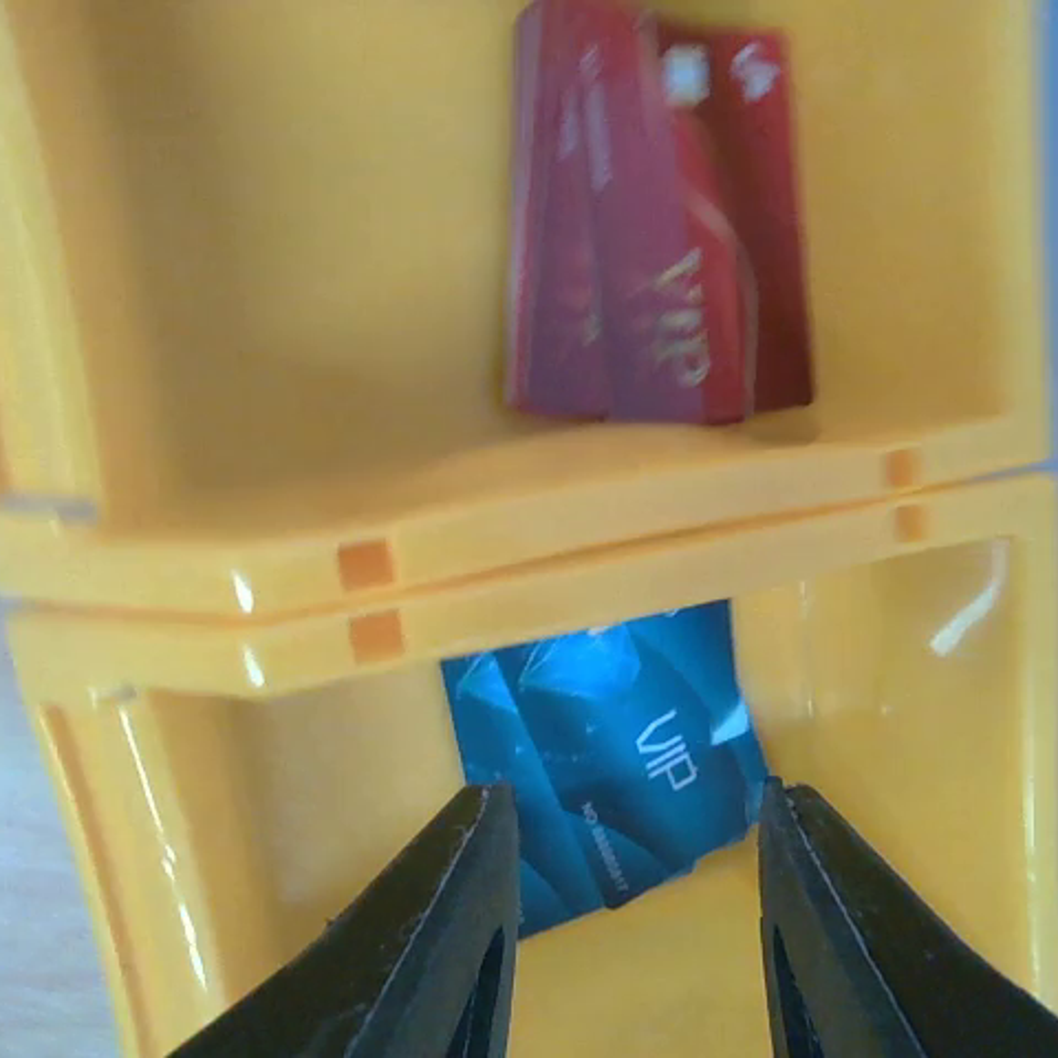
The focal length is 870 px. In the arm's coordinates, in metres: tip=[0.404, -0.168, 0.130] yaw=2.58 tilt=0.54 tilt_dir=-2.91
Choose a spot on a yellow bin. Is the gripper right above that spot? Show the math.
Yellow bin: pixel (221, 263)
Where the gripper would land: (450, 637)
Offset right in the picture ≈ -0.046 m
Offset up in the picture ≈ 0.079 m
Picture right, in the arm's axes = (cos(yaw), sin(yaw)) = (cos(2.58), sin(2.58)) = (-0.846, 0.533)
Picture up, in the arm's axes = (-sin(yaw), cos(yaw)) = (-0.533, -0.846)
Move = offset right * picture right + offset up * picture up = -0.046 * (-0.846, 0.533) + 0.079 * (-0.533, -0.846) = (-0.003, -0.091) m
Goal = tip + move = (0.404, -0.168) + (-0.003, -0.091) = (0.401, -0.259) m
Distance to move = sqrt((-0.003)^2 + (-0.091)^2) = 0.091 m
Lined up (within 0.02 m)? 0.091 >= 0.02, so no
